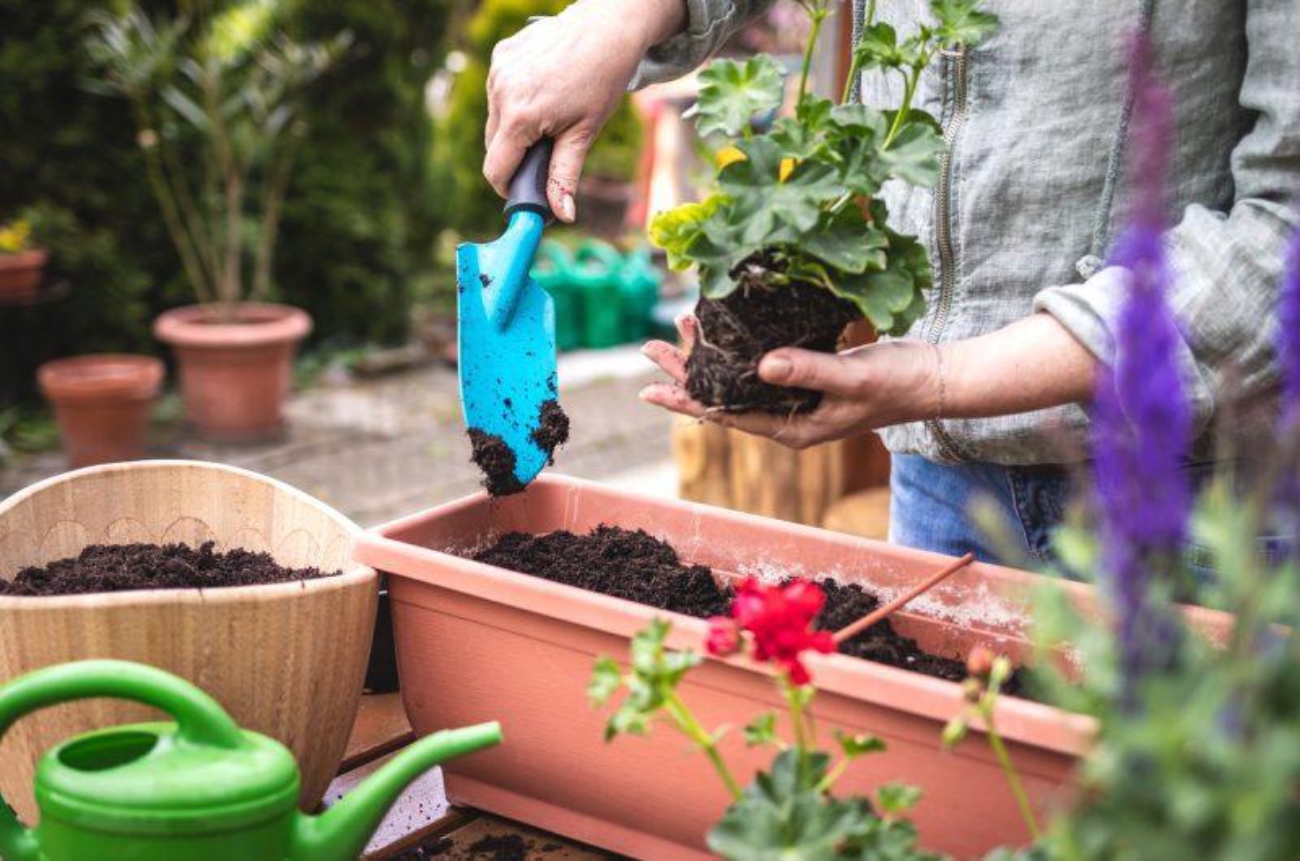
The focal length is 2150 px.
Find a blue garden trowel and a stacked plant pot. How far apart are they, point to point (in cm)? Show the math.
Blue garden trowel: at (509, 340), depth ~ 156.0 cm
Stacked plant pot: at (101, 405), depth ~ 374.2 cm
Gap across the image ~ 85.4 cm
Depth gap = 374.2 - 156.0 = 218.2 cm
Straight-line distance = sqrt(gap across the image**2 + depth gap**2) = sqrt(85.4**2 + 218.2**2) = 234.3 cm
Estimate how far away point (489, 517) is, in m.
1.585
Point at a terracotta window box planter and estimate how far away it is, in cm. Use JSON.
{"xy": [657, 775], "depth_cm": 133.9}
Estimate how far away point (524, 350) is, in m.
1.565
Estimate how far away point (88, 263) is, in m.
4.137
